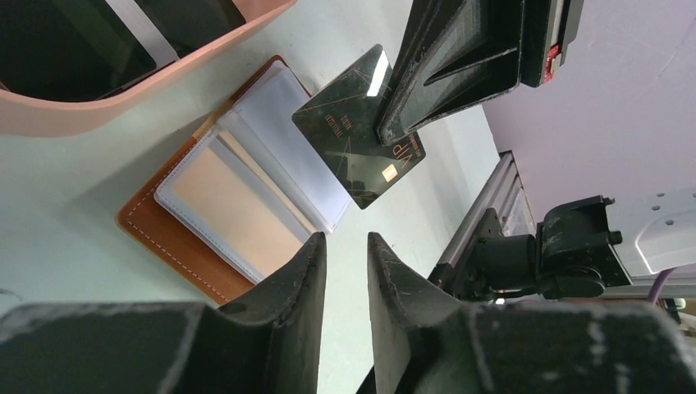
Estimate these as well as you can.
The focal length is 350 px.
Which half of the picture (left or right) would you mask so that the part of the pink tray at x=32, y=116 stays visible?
right
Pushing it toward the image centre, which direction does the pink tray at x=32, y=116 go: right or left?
right
